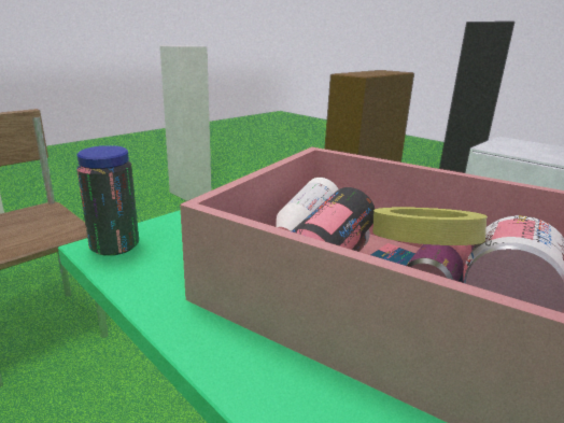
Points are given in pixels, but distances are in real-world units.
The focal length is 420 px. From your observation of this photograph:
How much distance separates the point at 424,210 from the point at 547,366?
21.8 centimetres

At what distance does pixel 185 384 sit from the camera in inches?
14.90

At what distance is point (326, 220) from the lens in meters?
0.440

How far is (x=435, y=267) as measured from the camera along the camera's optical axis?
44.5 cm

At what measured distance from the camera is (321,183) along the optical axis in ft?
1.846

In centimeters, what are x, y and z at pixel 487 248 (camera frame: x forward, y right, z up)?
(41.2, 19.5, -3.5)

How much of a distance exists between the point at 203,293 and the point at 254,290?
0.074m

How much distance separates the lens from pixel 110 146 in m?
0.556

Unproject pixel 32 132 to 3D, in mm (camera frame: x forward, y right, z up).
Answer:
(1567, -976, 307)

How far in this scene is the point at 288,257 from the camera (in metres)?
0.379

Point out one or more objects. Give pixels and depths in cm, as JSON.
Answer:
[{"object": "jar", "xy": [523, 263], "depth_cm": 38.8}]

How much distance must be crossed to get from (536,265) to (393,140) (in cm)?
145.3

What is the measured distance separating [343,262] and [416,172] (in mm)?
288

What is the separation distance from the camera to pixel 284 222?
508mm

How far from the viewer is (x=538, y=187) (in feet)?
1.715
